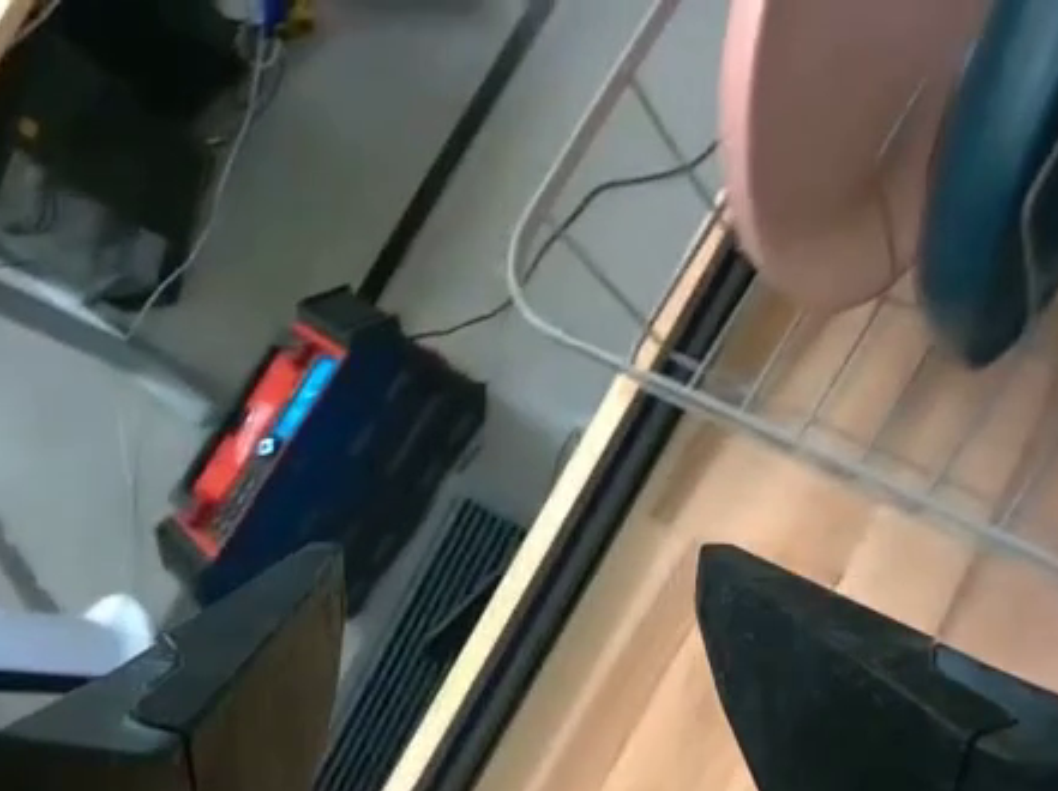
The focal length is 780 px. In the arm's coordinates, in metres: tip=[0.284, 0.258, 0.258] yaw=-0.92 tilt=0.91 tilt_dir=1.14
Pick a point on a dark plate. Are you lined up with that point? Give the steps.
Dark plate: pixel (1052, 39)
Spot straight below the gripper: (814, 714)
Offset right in the image ≈ 0.108 m
Offset up in the image ≈ 0.150 m
Image right, in the arm's axes = (cos(yaw), sin(yaw)) = (cos(-0.92), sin(-0.92)) = (0.606, -0.796)
Image up, in the arm's axes = (-sin(yaw), cos(yaw)) = (0.796, 0.606)
Move = offset right × image right + offset up × image up = 0.108 × (0.606, -0.796) + 0.150 × (0.796, 0.606) = (0.185, 0.005) m
Target = tip + move = (0.284, 0.258) + (0.185, 0.005) = (0.469, 0.263) m
Distance to move = √(0.185² + 0.005²) = 0.185 m
Lined up (within 0.02 m)? 0.185 ≥ 0.02, so no
